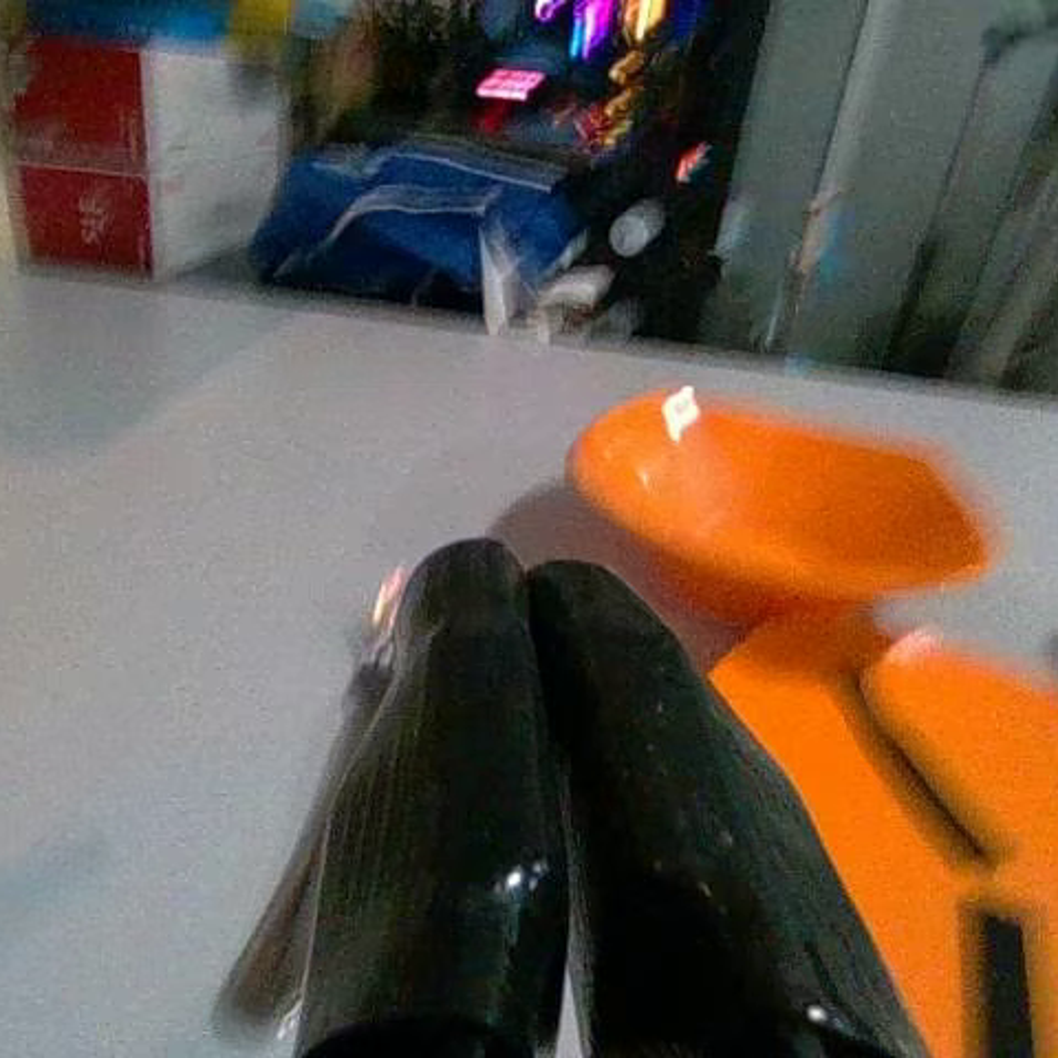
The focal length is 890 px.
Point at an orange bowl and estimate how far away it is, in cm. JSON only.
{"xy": [770, 516], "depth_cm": 43.8}
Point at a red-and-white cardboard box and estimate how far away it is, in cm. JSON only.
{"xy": [144, 148], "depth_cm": 84.7}
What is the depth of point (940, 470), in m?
0.397
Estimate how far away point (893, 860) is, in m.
0.260
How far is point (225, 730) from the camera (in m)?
0.288
